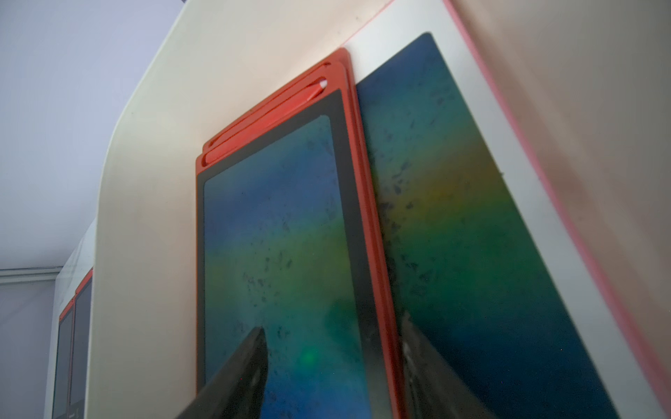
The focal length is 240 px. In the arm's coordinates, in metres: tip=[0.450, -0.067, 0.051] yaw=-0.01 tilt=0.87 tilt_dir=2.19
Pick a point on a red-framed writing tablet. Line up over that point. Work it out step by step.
Red-framed writing tablet: pixel (276, 254)
Spot straight below the gripper: (354, 328)
Error right in the image ≈ -0.051 m
Error up in the image ≈ 0.031 m
Image right, in the arm's axes = (cos(yaw), sin(yaw)) = (cos(-0.01), sin(-0.01)) = (1.000, -0.010)
Image up, in the arm's axes = (-sin(yaw), cos(yaw)) = (0.010, 1.000)
Move = error right * image right + error up * image up = -0.051 * (1.000, -0.010) + 0.031 * (0.010, 1.000) = (-0.051, 0.032) m
New position = tip + move = (0.450, -0.067) + (-0.051, 0.032) = (0.399, -0.035) m
Distance to move = sqrt((-0.051)^2 + 0.032^2) = 0.060 m
Lined up already (within 0.02 m)? 0.060 >= 0.02, so no
